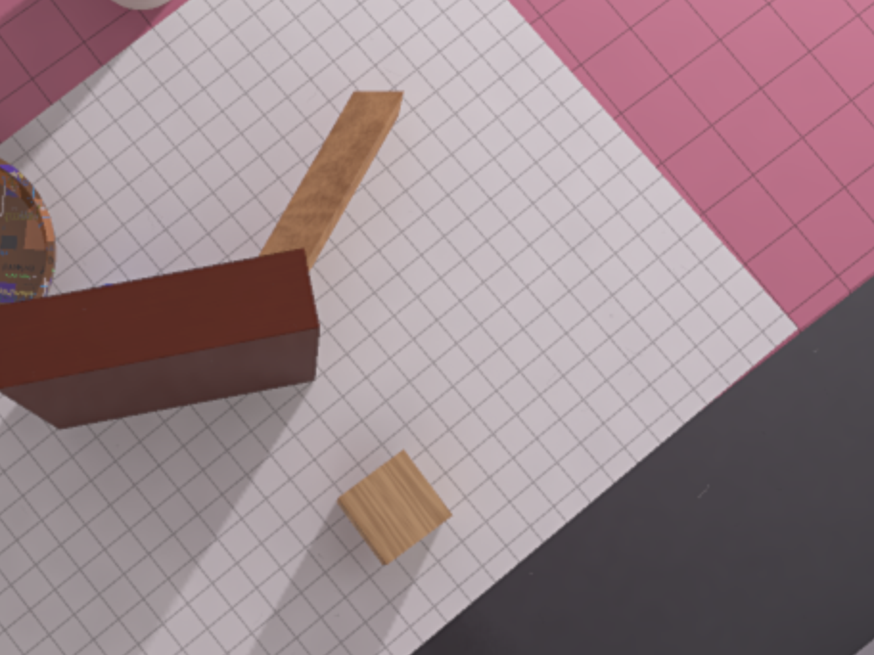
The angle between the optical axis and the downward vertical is 11 deg.
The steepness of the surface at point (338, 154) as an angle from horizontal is 56 deg.
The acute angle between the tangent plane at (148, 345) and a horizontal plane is 0 deg.
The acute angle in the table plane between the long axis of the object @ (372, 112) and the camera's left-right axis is 62 deg.
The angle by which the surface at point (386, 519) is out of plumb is 90 deg.
